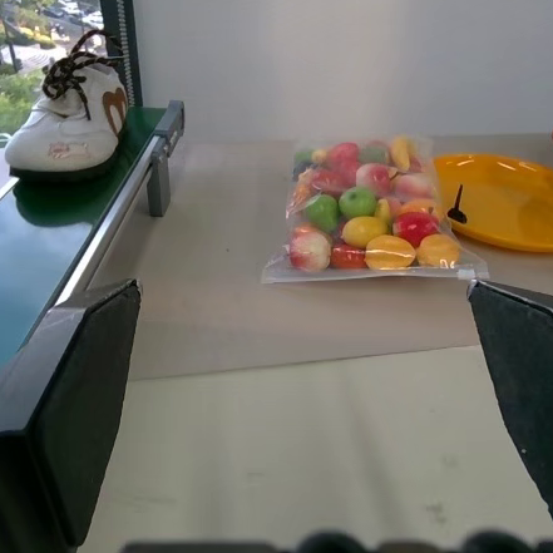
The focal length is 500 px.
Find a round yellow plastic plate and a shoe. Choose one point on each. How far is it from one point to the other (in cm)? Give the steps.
Round yellow plastic plate: at (523, 206), depth ≈ 49.2 cm
Shoe: at (67, 141), depth ≈ 37.4 cm
Offset in the image plane ≈ 40.9 cm
Depth offset = 49.2 - 37.4 = 11.8 cm
Distance = sqrt(offset in the image plane^2 + depth offset^2) = sqrt(40.9^2 + 11.8^2) = 42.6 cm
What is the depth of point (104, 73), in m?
0.428
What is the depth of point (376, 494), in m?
0.232
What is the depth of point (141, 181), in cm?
39.5
